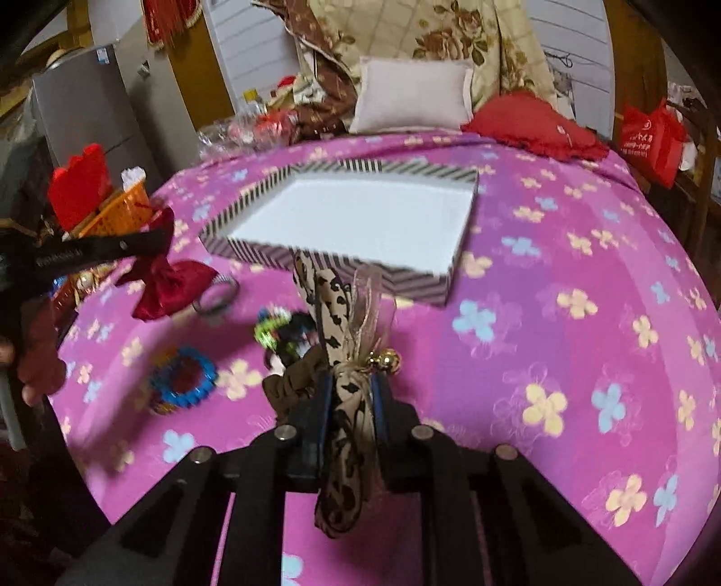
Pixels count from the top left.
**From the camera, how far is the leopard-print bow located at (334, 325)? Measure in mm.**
The camera is 139 millimetres from the leopard-print bow located at (334, 325).

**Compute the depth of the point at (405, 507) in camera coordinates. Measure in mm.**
About 127 millimetres from the camera.

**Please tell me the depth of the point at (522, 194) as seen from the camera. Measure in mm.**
That's 319 millimetres.

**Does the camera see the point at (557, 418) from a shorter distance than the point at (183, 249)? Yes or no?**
Yes.

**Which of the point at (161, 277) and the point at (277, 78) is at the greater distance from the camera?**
The point at (277, 78) lies farther out.

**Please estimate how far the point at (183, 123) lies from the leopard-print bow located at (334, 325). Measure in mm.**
Roughly 1820 millimetres.

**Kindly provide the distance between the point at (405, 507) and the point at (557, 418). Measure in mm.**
About 115 millimetres, straight-line.

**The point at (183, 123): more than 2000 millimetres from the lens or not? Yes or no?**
No.

